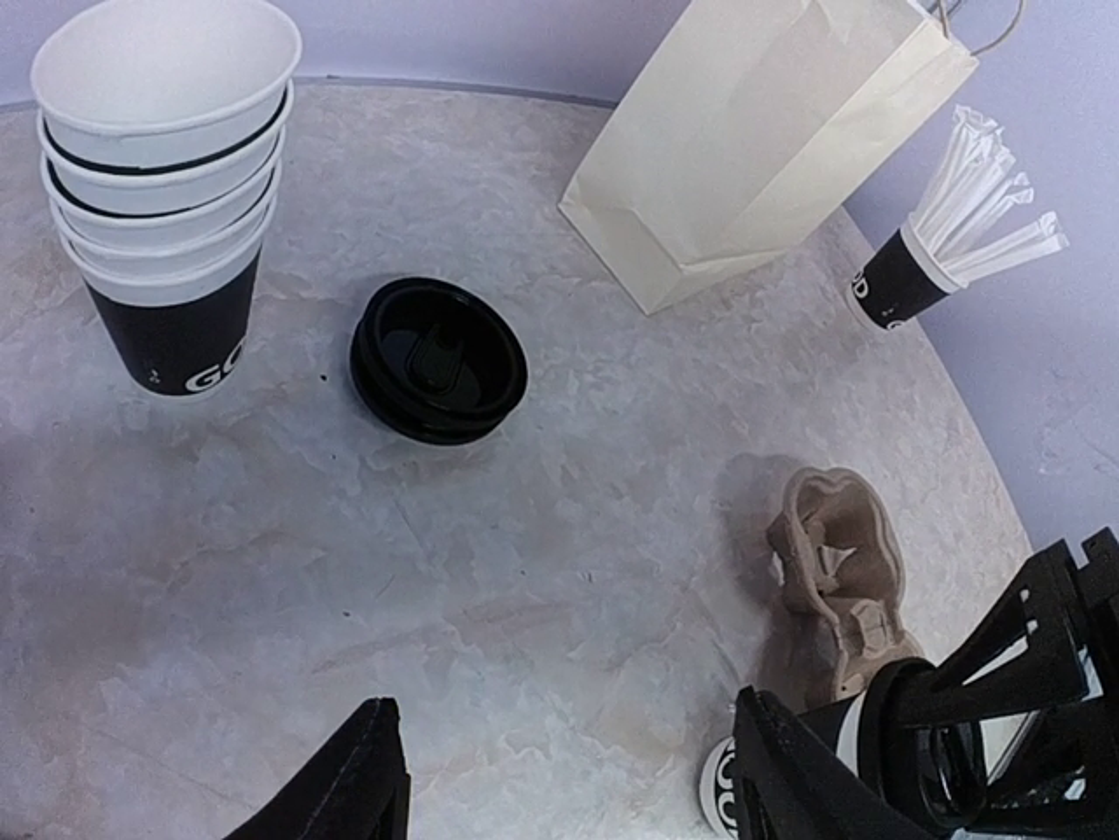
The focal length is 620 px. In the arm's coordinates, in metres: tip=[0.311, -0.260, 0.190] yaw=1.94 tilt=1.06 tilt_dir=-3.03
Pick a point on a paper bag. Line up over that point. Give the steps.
Paper bag: pixel (761, 132)
Going straight down, the gripper lands at: (390, 741)
Error right in the image ≈ 0.134 m
Error up in the image ≈ 0.290 m
Image right, in the arm's axes = (cos(yaw), sin(yaw)) = (cos(1.94), sin(1.94)) = (-0.361, 0.933)
Image up, in the arm's axes = (-sin(yaw), cos(yaw)) = (-0.933, -0.361)
Move = error right × image right + error up × image up = 0.134 × (-0.361, 0.933) + 0.290 × (-0.933, -0.361) = (-0.319, 0.020) m
New position = tip + move = (0.311, -0.260) + (-0.319, 0.020) = (-0.008, -0.240) m
Distance to move = √((-0.319)² + 0.020²) = 0.320 m
Lined up before the move (within 0.02 m)? 0.320 ≥ 0.02, so no
